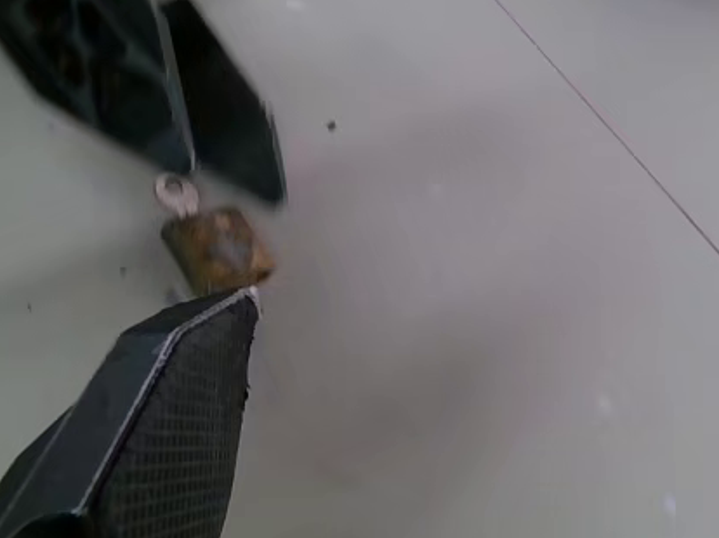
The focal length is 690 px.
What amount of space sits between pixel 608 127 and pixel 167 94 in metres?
0.213

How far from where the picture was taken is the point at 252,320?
4.03 inches

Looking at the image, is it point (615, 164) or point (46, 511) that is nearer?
point (46, 511)

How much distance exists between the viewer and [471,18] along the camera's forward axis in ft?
0.997

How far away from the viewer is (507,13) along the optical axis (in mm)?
318

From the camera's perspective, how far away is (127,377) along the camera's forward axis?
71 mm

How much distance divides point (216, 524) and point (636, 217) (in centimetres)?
23.1

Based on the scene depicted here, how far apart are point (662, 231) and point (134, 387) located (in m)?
0.247

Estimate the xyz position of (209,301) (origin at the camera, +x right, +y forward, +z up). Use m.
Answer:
(-0.020, 0.093, -0.004)

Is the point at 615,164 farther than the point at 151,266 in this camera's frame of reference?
Yes

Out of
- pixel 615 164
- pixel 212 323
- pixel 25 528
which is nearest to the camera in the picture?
pixel 25 528

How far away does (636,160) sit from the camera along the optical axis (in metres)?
0.291

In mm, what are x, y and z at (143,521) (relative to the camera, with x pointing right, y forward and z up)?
(-20, 65, -24)

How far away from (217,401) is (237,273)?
0.347ft

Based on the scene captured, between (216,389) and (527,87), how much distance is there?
24.3cm

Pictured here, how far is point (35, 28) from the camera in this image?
12.9 centimetres

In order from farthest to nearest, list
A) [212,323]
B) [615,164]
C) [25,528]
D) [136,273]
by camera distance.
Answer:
[615,164]
[136,273]
[212,323]
[25,528]

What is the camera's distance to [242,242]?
0.191m

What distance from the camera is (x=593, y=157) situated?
0.279m

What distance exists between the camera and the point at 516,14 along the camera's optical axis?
319mm

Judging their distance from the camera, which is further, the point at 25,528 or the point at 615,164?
the point at 615,164

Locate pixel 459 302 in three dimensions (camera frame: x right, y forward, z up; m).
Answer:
(0.032, 0.213, -0.011)

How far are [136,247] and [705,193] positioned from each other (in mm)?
240
